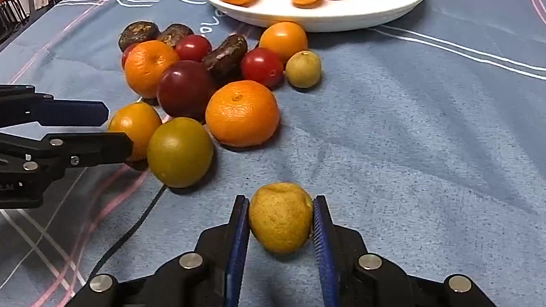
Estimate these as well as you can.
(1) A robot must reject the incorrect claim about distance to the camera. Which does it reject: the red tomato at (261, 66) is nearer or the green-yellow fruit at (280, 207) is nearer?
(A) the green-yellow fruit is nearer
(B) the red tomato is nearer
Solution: B
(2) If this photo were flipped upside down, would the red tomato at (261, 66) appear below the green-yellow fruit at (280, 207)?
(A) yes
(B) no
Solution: A
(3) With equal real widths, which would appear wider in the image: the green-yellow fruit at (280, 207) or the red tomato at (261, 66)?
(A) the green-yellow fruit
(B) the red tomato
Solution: A
